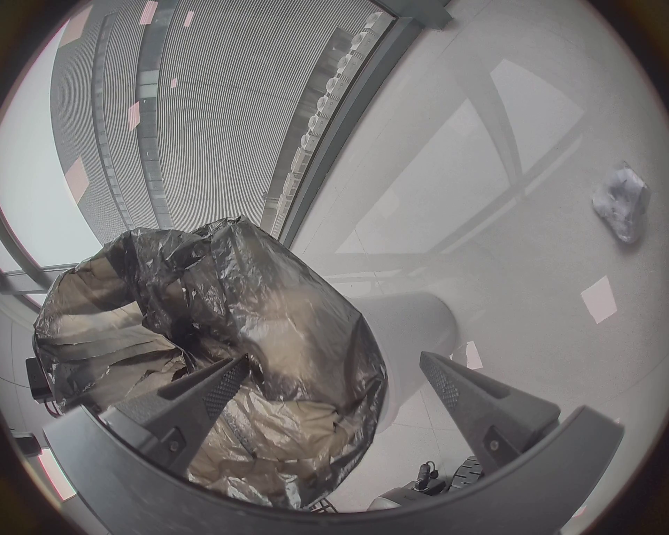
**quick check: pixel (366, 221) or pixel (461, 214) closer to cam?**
Pixel (461, 214).

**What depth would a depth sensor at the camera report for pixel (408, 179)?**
38.1 centimetres.

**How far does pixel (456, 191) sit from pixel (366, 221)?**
26.5 centimetres.

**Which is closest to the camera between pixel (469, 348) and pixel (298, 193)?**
Pixel (469, 348).

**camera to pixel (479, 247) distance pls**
26.8 centimetres.

